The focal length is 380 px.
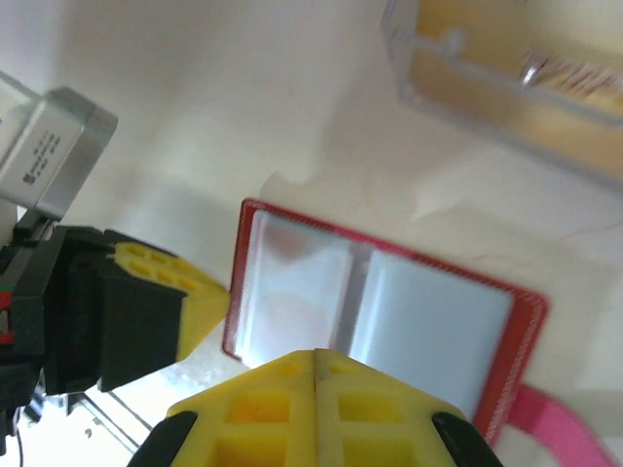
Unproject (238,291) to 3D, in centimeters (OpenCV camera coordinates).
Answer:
(-4.4, 3.5, 23.4)

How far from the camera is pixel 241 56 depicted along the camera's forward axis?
21.0 centimetres

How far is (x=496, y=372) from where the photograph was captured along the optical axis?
0.159m

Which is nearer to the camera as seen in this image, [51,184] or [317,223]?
[51,184]

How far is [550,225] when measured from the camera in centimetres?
14.7

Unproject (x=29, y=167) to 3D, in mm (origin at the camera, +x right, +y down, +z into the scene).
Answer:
(-97, -23, 131)

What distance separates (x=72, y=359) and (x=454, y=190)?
17.9 cm

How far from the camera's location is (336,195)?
0.193 metres

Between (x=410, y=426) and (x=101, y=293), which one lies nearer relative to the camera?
(x=410, y=426)

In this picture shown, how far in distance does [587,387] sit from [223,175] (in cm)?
20.4

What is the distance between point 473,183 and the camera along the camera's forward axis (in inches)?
6.27

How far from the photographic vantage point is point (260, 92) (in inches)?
8.14

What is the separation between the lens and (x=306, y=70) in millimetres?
191

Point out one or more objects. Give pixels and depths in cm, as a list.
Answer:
- holder (370, 311): 18.3 cm
- yellow-orange credit card (496, 50): 12.2 cm

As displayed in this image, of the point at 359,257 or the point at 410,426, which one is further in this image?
the point at 359,257

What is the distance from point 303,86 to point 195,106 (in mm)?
78

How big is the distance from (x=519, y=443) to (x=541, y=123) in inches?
5.31

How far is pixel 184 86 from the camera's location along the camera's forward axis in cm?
23.5
